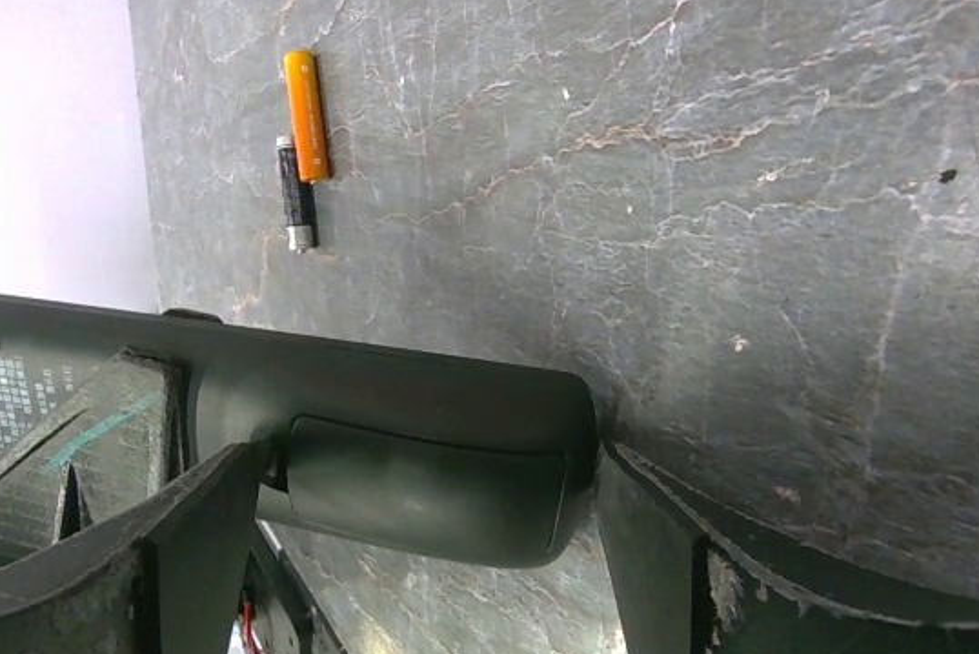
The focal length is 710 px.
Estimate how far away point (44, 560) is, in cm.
8.8
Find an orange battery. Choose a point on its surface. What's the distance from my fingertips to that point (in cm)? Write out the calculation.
Where the fingertips would meet: at (422, 460), depth ~ 14.9 cm
Orange battery: at (301, 71), depth ~ 23.9 cm
Forward = object depth - fingertip depth = 23.9 - 14.9 = 9.0 cm
Right of the fingertips ~ -4.2 cm
Down from the fingertips ~ -12.0 cm
Total distance = sqrt(forward**2 + right**2 + down**2) = sqrt(9.0**2 + (-4.2)**2 + (-12.0)**2) = 15.6 cm
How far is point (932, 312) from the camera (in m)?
0.09
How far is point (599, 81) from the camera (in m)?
0.14
